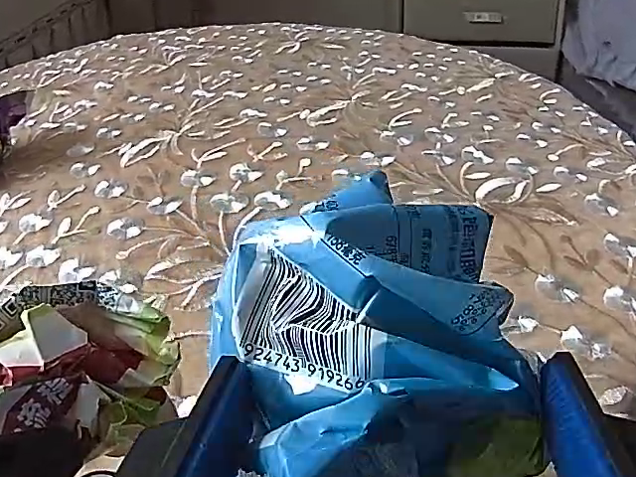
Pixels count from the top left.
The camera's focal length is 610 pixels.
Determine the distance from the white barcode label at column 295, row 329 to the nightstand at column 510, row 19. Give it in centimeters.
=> 164.4
